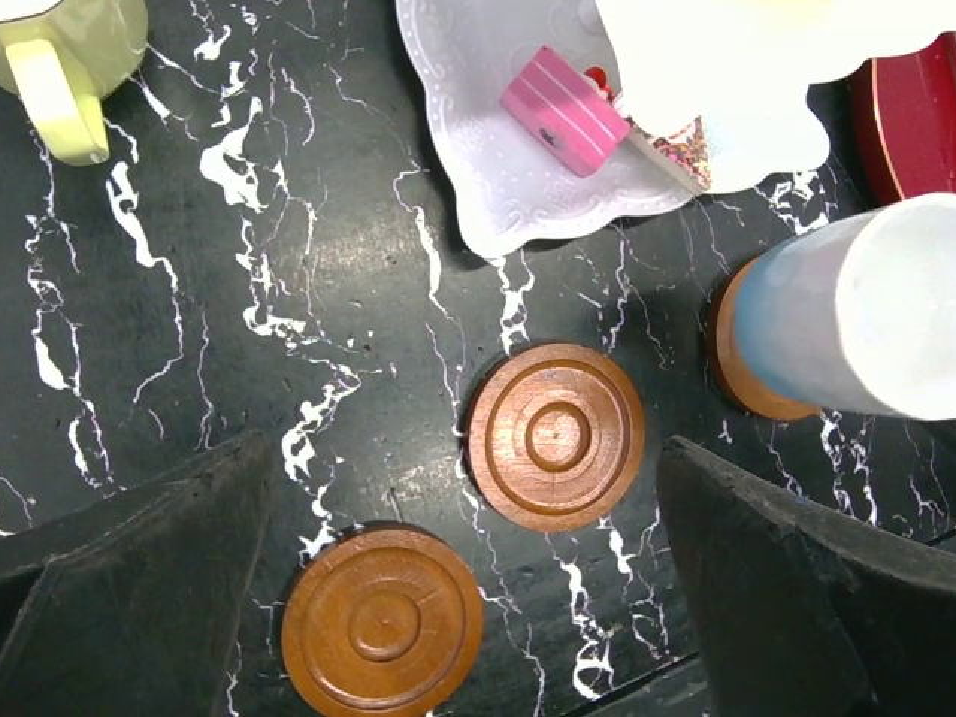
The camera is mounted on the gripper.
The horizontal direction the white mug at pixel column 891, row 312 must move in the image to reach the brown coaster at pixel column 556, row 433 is left.
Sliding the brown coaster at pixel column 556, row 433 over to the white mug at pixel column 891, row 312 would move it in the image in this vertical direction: up.
